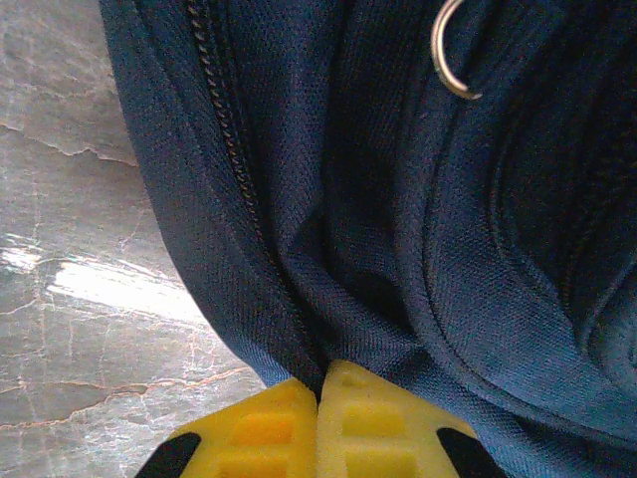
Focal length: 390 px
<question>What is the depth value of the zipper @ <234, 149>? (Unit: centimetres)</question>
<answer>Around 9.3 cm</answer>
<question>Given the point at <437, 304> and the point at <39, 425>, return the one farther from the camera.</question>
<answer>The point at <39, 425></answer>
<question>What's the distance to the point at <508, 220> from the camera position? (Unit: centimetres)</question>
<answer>Around 10.3 cm</answer>
